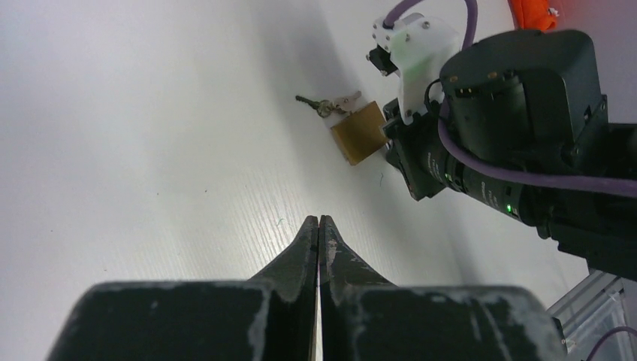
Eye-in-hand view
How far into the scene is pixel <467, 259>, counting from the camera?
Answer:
Seen from the camera, pixel <467, 259> lies at a depth of 45.6 cm.
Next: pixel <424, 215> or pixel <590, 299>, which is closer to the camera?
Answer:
Depth-wise, of pixel <424, 215> and pixel <590, 299>, the nearer is pixel <424, 215>.
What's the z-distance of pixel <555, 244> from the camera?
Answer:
The distance from the camera to pixel <555, 244> is 53.9 cm.
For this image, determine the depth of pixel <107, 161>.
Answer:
The distance from the camera to pixel <107, 161> is 28.2 cm.
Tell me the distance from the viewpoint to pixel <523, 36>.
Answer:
In camera coordinates, pixel <523, 36> has a depth of 17.2 cm.
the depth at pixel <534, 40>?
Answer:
Along the camera's viewing axis, pixel <534, 40> is 16.5 cm out.
